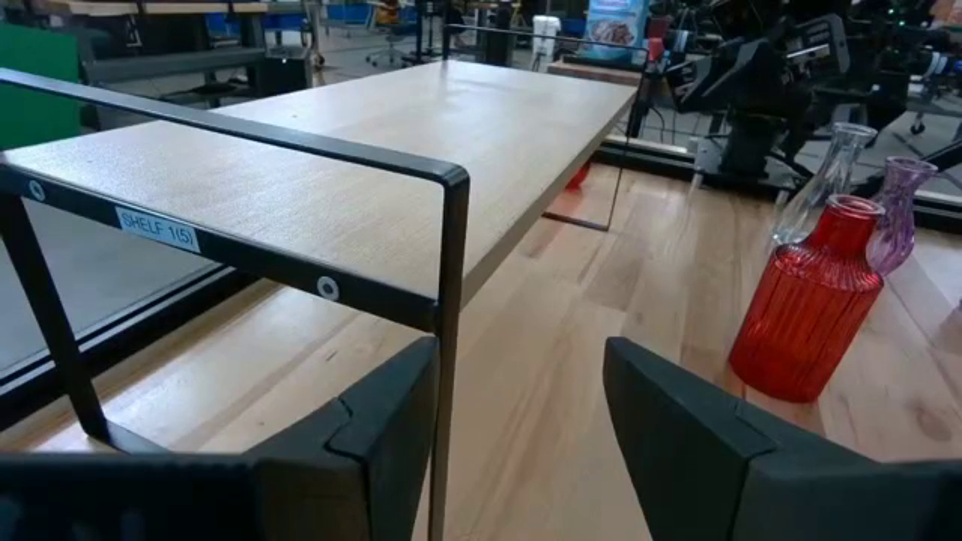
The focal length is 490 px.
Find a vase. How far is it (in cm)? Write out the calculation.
Position in the image: (819, 286)
Edges: (765, 392), (862, 199)
Span in pixels = sqrt((862 - 765)^2 + (392 - 199)^2) = 216 px
Real span ≈ 13.1 cm
Depth = focal length * real span / span in pixels = 490 * 13.1 / 216 = 29.7 cm
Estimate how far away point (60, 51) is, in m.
2.505
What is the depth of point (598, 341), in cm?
34.7
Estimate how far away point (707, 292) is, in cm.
41.8
